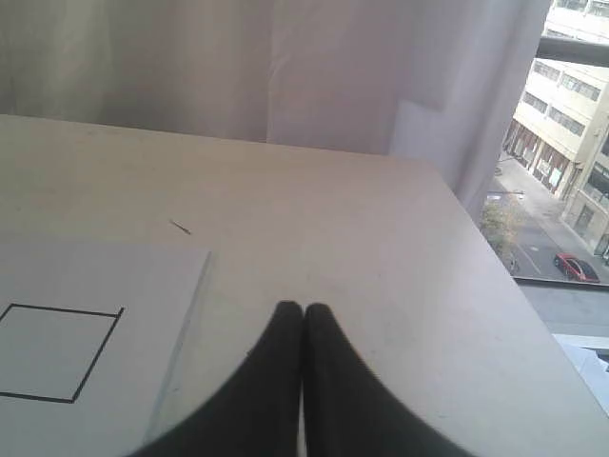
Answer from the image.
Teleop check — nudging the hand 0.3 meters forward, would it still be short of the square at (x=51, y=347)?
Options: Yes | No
No
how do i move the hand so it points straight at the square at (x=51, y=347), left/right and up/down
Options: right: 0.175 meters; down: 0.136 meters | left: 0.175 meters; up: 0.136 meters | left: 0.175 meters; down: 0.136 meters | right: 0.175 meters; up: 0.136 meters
left: 0.175 meters; down: 0.136 meters
